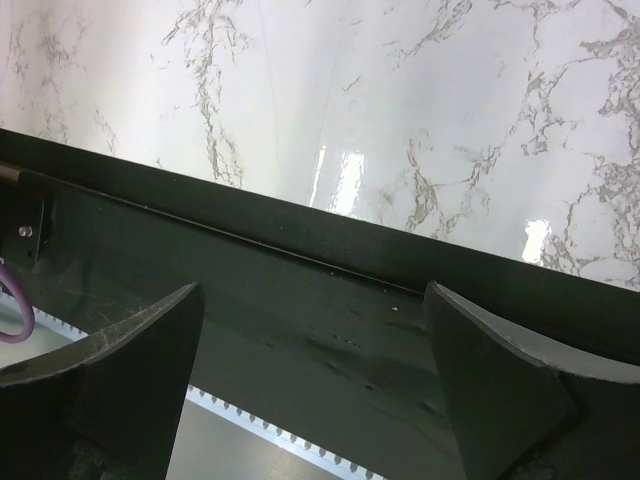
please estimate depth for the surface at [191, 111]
It's about 28.3 centimeters away.

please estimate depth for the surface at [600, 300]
It's about 19.8 centimeters away.

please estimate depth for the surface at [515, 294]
It's about 21.3 centimeters away.

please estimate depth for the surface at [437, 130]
It's about 22.1 centimeters away.

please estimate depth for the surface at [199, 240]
It's about 28.7 centimeters away.

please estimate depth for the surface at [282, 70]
It's about 25.4 centimeters away.

